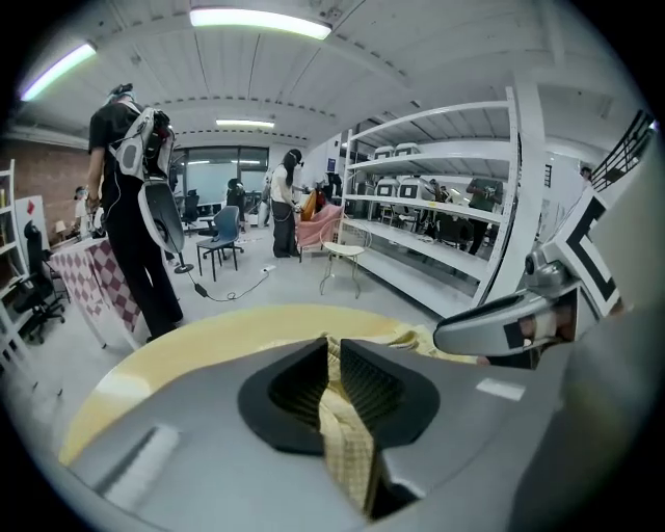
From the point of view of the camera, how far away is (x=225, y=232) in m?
1.759

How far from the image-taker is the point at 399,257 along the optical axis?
2196mm

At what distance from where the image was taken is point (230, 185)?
2.031 meters

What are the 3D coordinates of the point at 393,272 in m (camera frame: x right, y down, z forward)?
(0.768, 0.140, 1.839)

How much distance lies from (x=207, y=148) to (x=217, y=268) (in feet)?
13.403

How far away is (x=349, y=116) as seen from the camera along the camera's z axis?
262.1 cm

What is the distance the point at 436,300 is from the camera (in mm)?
1327

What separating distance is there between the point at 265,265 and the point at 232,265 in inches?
19.23

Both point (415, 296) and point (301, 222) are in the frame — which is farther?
point (301, 222)

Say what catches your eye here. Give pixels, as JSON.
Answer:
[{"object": "pants", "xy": [348, 448]}]

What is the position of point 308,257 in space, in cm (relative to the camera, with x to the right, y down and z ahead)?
(-37.6, -7.1, 257.0)

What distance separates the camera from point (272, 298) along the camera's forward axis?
1.451 meters

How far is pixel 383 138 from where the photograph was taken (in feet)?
5.600

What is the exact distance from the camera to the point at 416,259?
6.616 ft

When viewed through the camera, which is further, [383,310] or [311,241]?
[311,241]

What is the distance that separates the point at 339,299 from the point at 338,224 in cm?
128.2

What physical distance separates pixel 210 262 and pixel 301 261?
141.9 cm

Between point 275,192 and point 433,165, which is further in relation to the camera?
point 275,192
